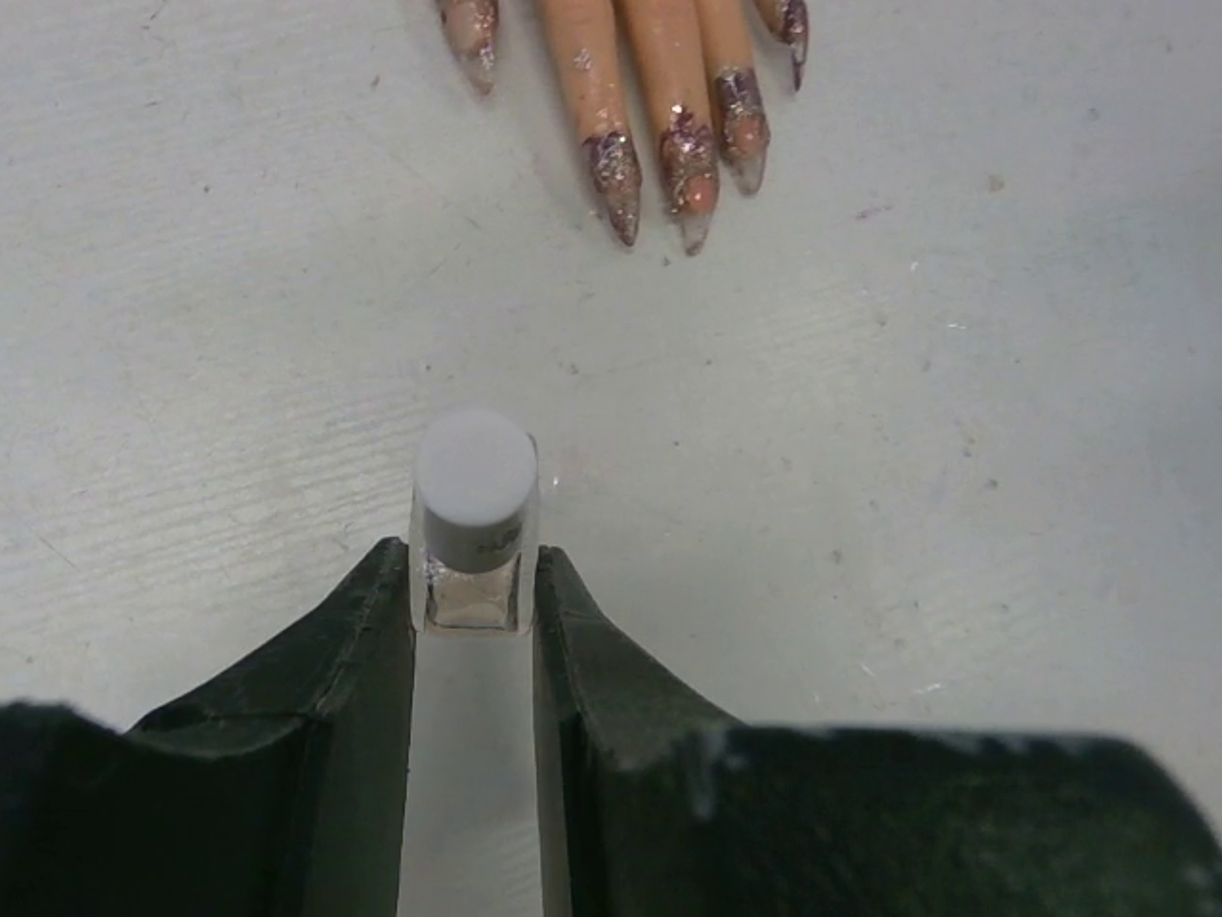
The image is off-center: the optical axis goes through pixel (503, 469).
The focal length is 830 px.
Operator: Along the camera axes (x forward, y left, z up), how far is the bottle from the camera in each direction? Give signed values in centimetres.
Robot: (10.7, 0.4, -0.9)
